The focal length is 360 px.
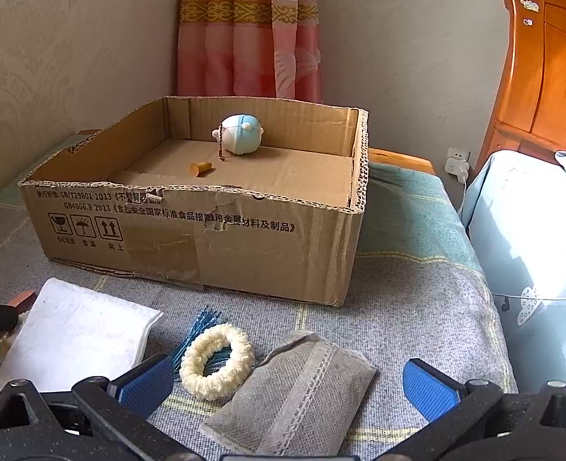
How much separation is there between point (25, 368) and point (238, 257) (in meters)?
0.153

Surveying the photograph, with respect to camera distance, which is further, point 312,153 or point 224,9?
point 224,9

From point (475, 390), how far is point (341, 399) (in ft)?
0.314

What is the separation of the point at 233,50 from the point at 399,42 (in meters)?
0.585

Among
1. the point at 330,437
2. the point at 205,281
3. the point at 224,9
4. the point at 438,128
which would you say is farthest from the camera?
the point at 438,128

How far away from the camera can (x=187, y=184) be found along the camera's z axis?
332mm

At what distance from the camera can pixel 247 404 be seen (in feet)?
0.510

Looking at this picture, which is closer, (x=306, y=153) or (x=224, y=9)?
(x=306, y=153)

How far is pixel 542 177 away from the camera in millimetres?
792

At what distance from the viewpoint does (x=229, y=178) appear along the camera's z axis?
34.8 centimetres

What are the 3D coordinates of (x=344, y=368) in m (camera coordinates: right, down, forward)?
(0.033, 0.074, 0.180)

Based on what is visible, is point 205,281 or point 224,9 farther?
point 224,9

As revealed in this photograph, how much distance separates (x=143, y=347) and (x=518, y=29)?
120.5 centimetres

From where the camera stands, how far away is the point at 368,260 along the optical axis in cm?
27.9

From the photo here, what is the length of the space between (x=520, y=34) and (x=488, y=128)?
1.162 ft

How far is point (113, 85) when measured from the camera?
598 mm

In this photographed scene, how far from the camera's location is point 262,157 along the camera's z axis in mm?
399

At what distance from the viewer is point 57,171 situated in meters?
0.257

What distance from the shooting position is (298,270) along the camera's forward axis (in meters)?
0.215

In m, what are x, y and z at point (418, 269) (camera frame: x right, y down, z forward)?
(0.108, 0.029, 0.270)

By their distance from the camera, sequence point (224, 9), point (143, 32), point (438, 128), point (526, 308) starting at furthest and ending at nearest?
point (438, 128), point (224, 9), point (143, 32), point (526, 308)

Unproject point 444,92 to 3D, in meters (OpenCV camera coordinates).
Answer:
(0.541, -0.486, 1.073)

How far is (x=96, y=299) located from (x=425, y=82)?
1.191 meters
